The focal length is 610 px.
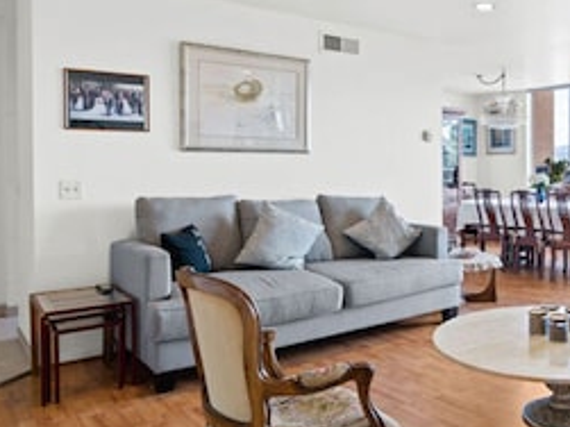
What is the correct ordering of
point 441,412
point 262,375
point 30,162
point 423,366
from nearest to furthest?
point 262,375, point 441,412, point 423,366, point 30,162

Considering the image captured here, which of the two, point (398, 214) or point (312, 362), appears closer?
point (312, 362)

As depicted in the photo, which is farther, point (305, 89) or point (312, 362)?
point (305, 89)

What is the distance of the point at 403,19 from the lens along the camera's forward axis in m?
4.95

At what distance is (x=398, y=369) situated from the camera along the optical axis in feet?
12.2

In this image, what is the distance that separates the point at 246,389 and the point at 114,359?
2.52 metres

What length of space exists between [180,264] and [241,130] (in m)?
1.32

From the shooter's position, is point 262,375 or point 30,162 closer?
point 262,375

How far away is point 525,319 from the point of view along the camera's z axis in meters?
2.86

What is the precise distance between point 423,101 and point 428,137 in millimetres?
354

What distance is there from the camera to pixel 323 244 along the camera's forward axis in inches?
187

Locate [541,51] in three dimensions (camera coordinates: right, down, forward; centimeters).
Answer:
(272, -174, 596)

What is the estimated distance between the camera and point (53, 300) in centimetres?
391

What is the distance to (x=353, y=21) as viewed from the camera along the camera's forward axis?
513cm

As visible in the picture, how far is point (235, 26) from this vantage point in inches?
190

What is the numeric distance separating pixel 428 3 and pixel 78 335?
3268 mm

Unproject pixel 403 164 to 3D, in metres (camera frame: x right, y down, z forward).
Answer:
(1.12, -0.46, 5.61)

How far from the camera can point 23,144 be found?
4.54m

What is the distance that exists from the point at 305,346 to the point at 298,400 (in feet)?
6.77

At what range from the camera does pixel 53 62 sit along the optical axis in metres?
4.28

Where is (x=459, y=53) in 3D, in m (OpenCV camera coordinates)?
(1.91, -1.76, 6.35)

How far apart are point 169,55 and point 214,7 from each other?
19.8 inches

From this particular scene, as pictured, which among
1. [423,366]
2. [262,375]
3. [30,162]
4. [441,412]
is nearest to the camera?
[262,375]
